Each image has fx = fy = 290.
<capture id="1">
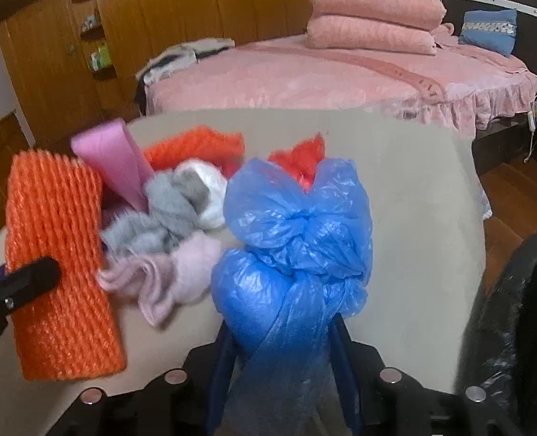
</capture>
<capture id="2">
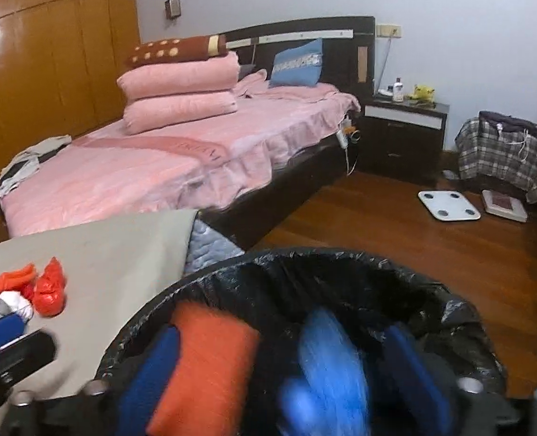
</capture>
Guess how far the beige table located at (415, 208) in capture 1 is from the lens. The distance from the camera to the beige table located at (415, 208) in capture 1 comes out to 8.3 inches.
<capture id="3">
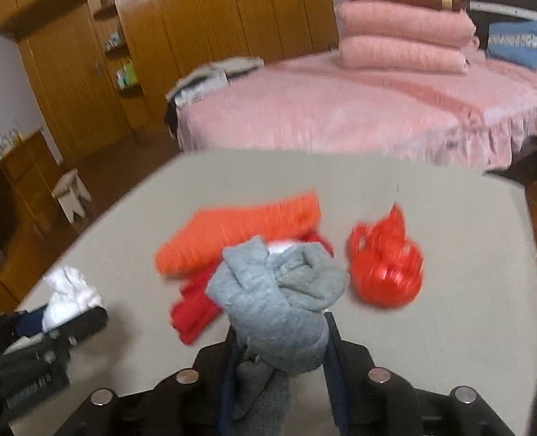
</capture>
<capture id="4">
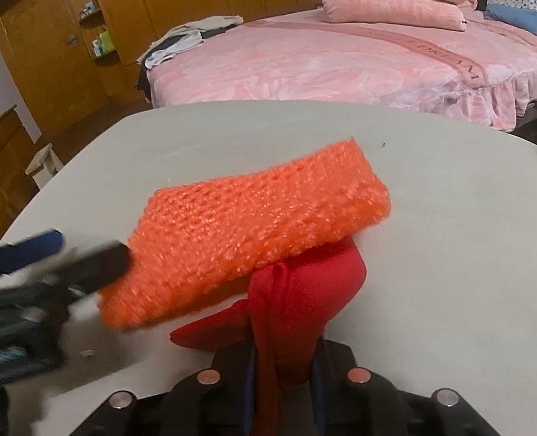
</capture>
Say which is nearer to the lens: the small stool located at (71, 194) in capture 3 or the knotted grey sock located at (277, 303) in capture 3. Comparing the small stool located at (71, 194) in capture 3 and the knotted grey sock located at (277, 303) in capture 3, the smaller distance from the camera belongs to the knotted grey sock.
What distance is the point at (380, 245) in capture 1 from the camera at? The range from the camera to the point at (380, 245) in capture 1 is 7.3 inches.
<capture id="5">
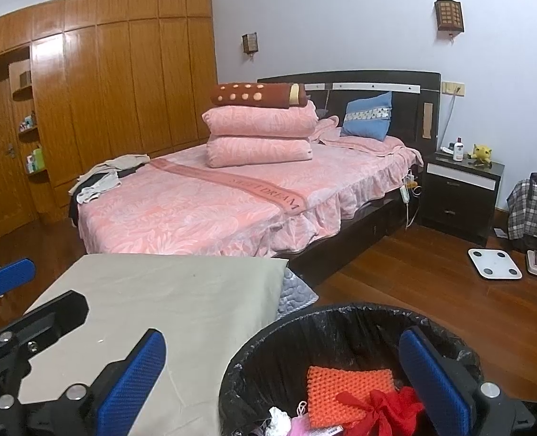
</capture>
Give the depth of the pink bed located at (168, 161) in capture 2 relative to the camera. The distance between the lens and the pink bed located at (168, 161) in capture 2 is 36.0 inches.
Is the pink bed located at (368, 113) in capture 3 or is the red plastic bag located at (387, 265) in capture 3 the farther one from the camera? Of the two, the pink bed located at (368, 113) in capture 3 and the red plastic bag located at (387, 265) in capture 3, the farther is the pink bed.
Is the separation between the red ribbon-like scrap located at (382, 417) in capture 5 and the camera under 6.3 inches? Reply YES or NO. NO
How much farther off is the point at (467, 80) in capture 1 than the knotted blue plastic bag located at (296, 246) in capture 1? With the knotted blue plastic bag located at (296, 246) in capture 1 set to zero depth, the point at (467, 80) in capture 1 sits at 26.2 inches.
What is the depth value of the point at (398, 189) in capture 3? Looking through the camera, the point at (398, 189) in capture 3 is about 12.3 inches away.
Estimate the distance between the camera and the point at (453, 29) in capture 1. Seen from the camera, the point at (453, 29) in capture 1 lies at a depth of 56.1 inches.
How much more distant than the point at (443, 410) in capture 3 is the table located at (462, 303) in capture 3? The additional distance from the camera to the table located at (462, 303) in capture 3, beyond the point at (443, 410) in capture 3, is 4.9 inches.
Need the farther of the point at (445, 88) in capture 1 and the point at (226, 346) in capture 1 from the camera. Of the point at (445, 88) in capture 1 and the point at (226, 346) in capture 1, the more distant from the viewpoint is the point at (445, 88) in capture 1.
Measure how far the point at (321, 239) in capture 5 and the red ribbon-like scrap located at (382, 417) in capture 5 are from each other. From the point at (321, 239) in capture 5 to the red ribbon-like scrap located at (382, 417) in capture 5 it is 36.1 inches.
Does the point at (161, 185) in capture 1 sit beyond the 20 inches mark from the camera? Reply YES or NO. NO
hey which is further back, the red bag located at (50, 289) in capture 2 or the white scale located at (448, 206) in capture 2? Of the red bag located at (50, 289) in capture 2 and the white scale located at (448, 206) in capture 2, the more remote from the camera is the white scale.
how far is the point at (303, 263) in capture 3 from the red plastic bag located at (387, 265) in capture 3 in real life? The straight-line distance between the red plastic bag located at (387, 265) in capture 3 and the point at (303, 263) in capture 3 is 4.9 inches.
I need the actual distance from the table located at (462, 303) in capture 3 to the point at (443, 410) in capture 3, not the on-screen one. The 3D distance between the table located at (462, 303) in capture 3 and the point at (443, 410) in capture 3 comes to 6.3 inches.
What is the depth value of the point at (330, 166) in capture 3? Looking through the camera, the point at (330, 166) in capture 3 is about 15.2 inches away.
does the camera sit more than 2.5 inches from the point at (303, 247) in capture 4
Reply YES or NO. YES
